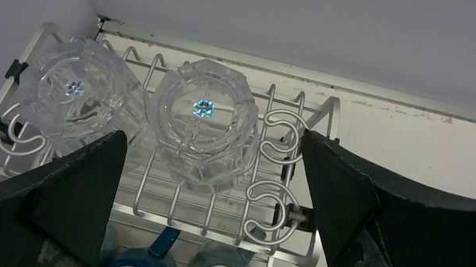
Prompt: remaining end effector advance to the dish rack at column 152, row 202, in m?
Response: The dish rack at column 152, row 202 is 0.118 meters ahead.

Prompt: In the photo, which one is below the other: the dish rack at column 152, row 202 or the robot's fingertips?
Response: In the photo, the dish rack at column 152, row 202 is below the robot's fingertips.

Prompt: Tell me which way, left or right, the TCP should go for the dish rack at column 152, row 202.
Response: Confirmed: left.

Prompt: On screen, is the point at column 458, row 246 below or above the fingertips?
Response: In the photo, the point at column 458, row 246 is below the fingertips.

